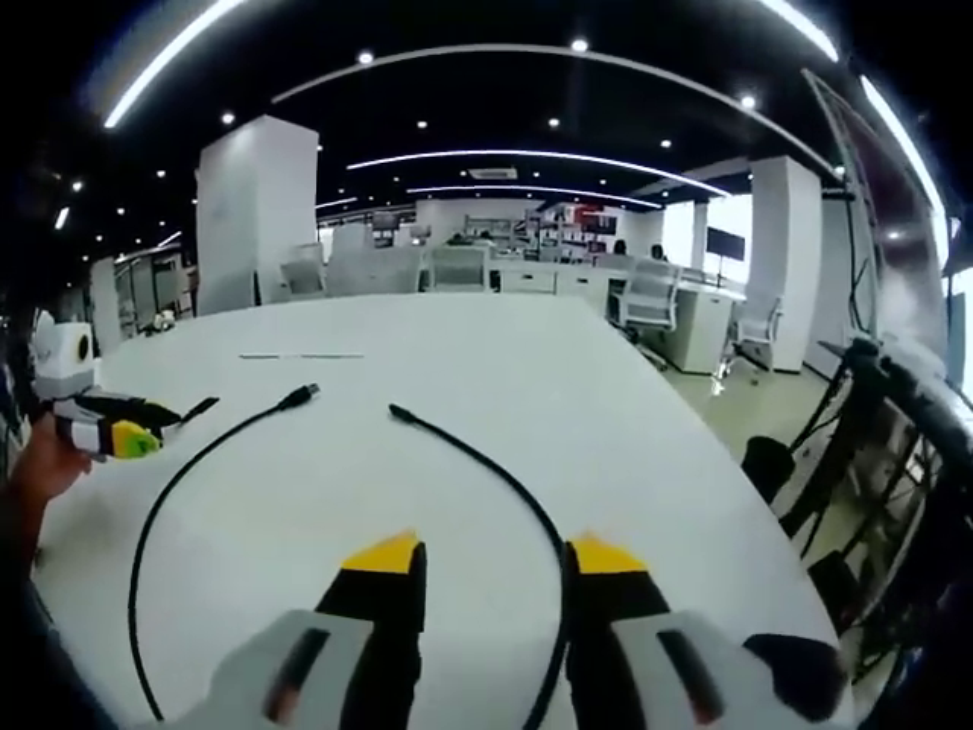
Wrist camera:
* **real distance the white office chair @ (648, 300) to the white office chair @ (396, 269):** 1963 mm
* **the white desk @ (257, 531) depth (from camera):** 162 mm
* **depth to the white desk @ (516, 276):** 2248 mm
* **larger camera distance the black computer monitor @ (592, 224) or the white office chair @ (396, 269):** The black computer monitor
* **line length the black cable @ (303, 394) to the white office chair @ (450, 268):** 2060 mm
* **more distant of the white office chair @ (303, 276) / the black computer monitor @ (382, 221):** The black computer monitor
